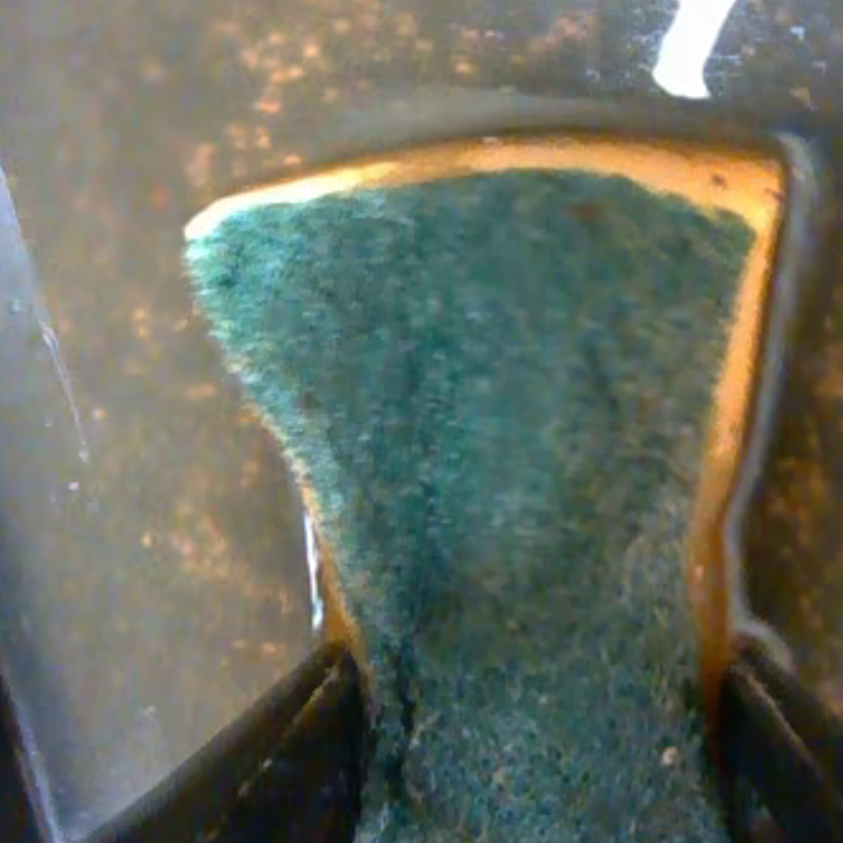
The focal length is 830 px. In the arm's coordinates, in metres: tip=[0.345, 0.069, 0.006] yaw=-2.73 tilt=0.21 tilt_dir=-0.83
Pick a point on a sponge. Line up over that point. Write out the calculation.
Sponge: pixel (471, 318)
Going straight down, the gripper lands at: (536, 690)
Error right in the image ≈ -0.006 m
Error up in the image ≈ 0.044 m
Image right, in the arm's axes = (cos(yaw), sin(yaw)) = (cos(-2.73), sin(-2.73)) = (-0.916, -0.400)
Image up, in the arm's axes = (-sin(yaw), cos(yaw)) = (0.400, -0.916)
Move = error right × image right + error up × image up = -0.006 × (-0.916, -0.400) + 0.044 × (0.400, -0.916) = (0.023, -0.038) m
Target = tip + move = (0.345, 0.069) + (0.023, -0.038) = (0.368, 0.031) m
Distance to move = √(0.023² + (-0.038)²) = 0.044 m
Lined up before the move (within 0.02 m)? 0.044 ≥ 0.02, so no
